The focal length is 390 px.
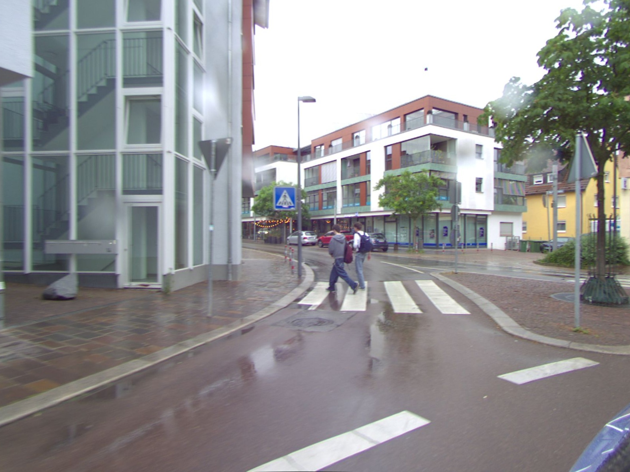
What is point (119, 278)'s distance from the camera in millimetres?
9650

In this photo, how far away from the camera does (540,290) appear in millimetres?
9593

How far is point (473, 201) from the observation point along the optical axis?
3445 cm

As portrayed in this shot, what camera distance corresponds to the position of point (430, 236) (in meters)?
34.3

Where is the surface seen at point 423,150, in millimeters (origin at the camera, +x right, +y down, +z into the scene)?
(9105, -6874, 32984)

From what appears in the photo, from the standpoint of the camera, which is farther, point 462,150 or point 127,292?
point 462,150

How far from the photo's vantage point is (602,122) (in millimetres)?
8494

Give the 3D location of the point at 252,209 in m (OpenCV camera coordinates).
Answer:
(-7.33, -2.99, 45.51)

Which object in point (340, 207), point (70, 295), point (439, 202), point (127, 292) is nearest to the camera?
point (70, 295)

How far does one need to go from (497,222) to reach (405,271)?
2687cm

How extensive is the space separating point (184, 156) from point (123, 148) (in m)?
1.52

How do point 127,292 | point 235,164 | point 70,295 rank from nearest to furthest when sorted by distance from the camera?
point 70,295
point 127,292
point 235,164

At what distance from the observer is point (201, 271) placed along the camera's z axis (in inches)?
459

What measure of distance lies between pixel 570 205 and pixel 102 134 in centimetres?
4742

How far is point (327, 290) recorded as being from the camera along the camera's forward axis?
10428mm

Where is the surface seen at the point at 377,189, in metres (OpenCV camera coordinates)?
(5.93, -4.24, 37.14)

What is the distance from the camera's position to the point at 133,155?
1097 centimetres

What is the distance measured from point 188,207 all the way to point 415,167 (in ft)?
84.5

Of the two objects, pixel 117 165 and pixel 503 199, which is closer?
pixel 117 165

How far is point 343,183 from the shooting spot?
4191 cm

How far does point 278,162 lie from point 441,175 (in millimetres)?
21292

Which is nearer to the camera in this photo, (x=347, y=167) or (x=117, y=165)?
(x=117, y=165)

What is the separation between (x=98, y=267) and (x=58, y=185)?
137 inches
